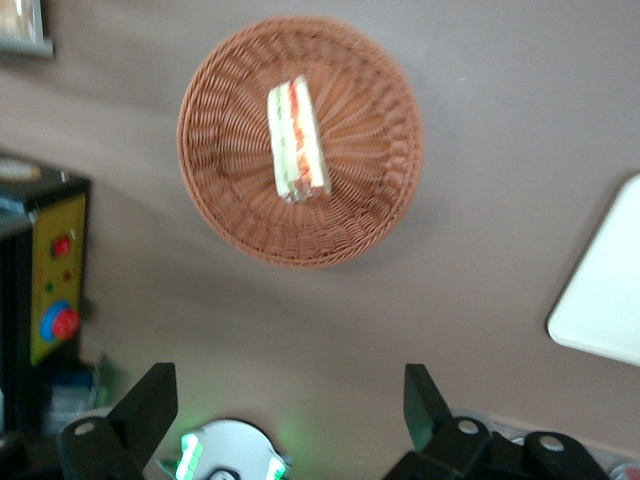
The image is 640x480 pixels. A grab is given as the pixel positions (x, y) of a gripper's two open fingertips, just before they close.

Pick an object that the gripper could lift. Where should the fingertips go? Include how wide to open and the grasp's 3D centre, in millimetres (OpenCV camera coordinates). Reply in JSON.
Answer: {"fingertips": [[257, 155], [335, 135]], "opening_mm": 89, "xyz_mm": [-29, -109, 424]}

